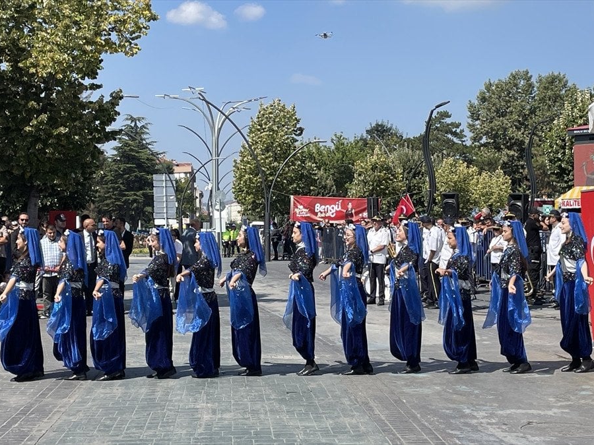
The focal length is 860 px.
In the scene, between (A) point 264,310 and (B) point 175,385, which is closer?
(B) point 175,385

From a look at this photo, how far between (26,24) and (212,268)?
478 inches

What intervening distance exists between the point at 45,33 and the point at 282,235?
77.3ft

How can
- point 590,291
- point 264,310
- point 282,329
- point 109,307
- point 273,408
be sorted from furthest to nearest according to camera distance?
point 264,310
point 282,329
point 590,291
point 109,307
point 273,408

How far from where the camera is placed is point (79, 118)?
2045cm

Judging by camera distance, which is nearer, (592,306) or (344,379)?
(344,379)

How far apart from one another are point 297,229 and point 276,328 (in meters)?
4.90

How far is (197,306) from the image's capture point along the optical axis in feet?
33.5

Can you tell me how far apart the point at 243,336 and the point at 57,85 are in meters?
12.3

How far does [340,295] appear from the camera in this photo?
10600 millimetres

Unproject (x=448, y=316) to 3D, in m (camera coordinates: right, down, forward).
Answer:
(1.85, 1.15, 10.54)

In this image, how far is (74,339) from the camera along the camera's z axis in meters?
10.3

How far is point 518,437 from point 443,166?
66584mm

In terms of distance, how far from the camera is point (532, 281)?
1832cm

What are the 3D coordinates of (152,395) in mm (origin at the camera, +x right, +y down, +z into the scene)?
(-1553, 1853, 9211)

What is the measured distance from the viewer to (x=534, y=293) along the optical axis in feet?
59.0

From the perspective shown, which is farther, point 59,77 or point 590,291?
point 59,77

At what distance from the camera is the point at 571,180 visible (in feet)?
148

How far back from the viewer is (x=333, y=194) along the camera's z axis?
72.5 metres

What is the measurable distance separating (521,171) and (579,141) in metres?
44.9

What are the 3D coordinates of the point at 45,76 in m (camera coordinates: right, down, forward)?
(-5.70, -3.32, 19.43)

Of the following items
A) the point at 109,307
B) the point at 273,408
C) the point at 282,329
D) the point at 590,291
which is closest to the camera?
the point at 273,408

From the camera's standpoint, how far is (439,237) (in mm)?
17311
